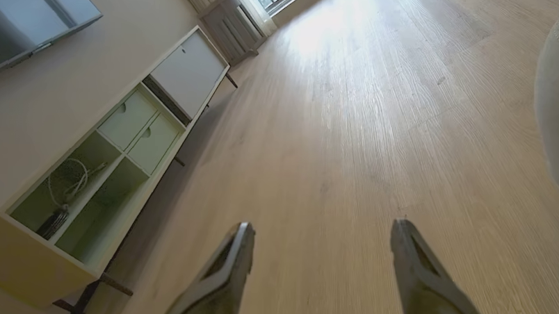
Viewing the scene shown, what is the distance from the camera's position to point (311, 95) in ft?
5.53

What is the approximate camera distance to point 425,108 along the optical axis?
39.63 inches

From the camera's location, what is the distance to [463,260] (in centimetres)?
58.3

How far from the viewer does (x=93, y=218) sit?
1707 mm

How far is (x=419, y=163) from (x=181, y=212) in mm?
1166

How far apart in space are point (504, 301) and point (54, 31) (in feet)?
7.94

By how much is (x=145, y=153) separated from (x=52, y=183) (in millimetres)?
384

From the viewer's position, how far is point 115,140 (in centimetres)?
158.6

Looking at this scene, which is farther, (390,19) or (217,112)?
(217,112)

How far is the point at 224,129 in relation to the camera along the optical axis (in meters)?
2.20

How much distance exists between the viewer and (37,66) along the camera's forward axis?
1947 millimetres

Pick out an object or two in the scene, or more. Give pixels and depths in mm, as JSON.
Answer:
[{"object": "low open cabinet", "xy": [142, 133], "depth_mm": 1730}, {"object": "cream wall", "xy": [104, 44], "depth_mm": 2411}]

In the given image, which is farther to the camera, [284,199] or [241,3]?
[241,3]

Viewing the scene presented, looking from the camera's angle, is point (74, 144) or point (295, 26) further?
point (295, 26)

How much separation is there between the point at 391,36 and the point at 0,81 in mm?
1854

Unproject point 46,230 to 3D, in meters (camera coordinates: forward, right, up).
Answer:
(1.292, -0.824, -0.264)

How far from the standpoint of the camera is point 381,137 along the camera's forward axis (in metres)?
1.04

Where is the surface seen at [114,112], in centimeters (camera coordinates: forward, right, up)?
(165.5, -74.4, 19.7)
